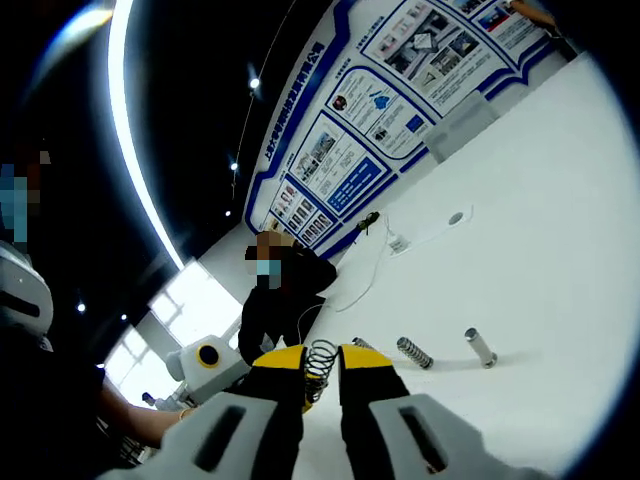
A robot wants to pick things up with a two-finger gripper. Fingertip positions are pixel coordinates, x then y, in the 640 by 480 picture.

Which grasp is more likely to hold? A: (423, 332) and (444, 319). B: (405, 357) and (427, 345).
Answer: B

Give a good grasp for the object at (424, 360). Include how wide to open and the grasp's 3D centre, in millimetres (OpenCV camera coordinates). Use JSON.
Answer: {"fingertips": [[396, 363], [437, 343]], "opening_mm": 56, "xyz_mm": [103, 119, 196]}

